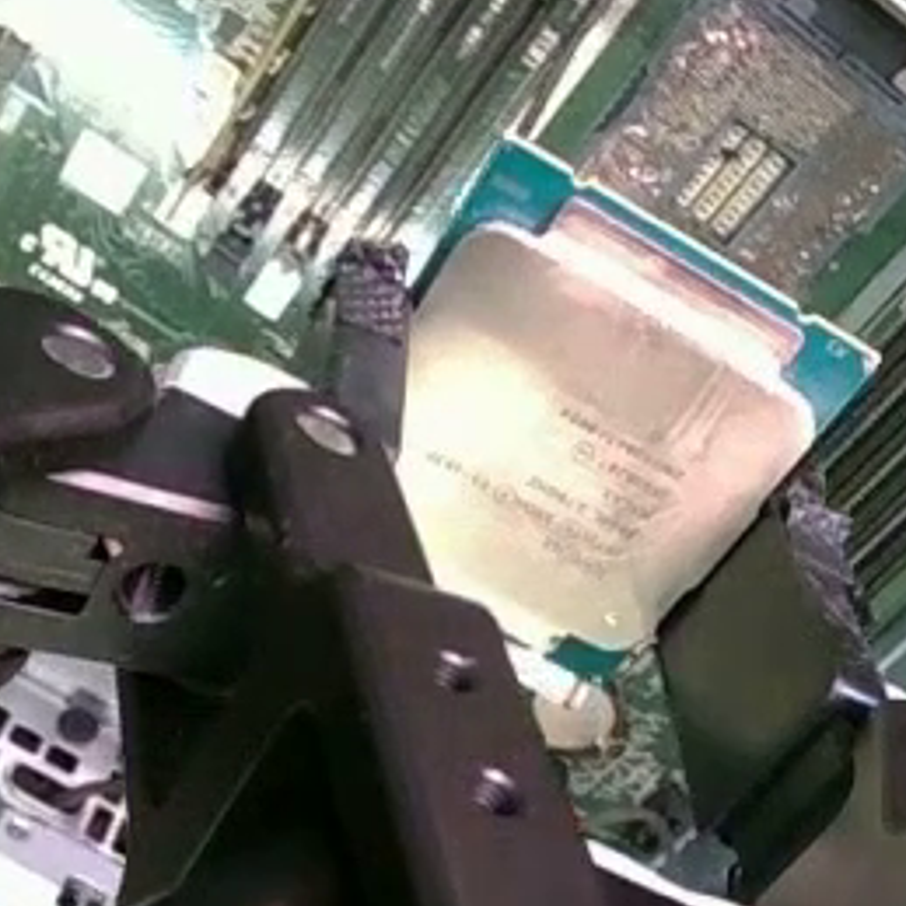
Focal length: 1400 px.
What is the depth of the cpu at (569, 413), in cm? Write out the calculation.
True size ≈ 4.2 cm
Edge pixels: (415, 316), (743, 524)
Size in pixels = √((743 - 415)² + (524 - 316)²) = 388 px
Depth = focal length · true size / size in pixels = 1400 · 4.2 / 388 = 15.2 cm
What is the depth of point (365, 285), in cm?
13.8
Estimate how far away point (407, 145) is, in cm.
25.0
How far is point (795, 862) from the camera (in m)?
0.12
